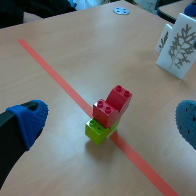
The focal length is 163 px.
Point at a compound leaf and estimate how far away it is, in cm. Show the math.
Location: (182, 52)
Edge pixels: (175, 66), (189, 27)
Apparent size = sqrt((189 - 175)**2 + (66 - 27)**2) = 41 px
Physical size ~ 10.0 cm
Distance from the camera = focal length * physical size / apparent size = 163 * 10.0 / 41 = 39.8 cm
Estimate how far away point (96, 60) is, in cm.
44.7
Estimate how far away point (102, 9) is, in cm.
63.8
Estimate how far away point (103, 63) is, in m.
0.443
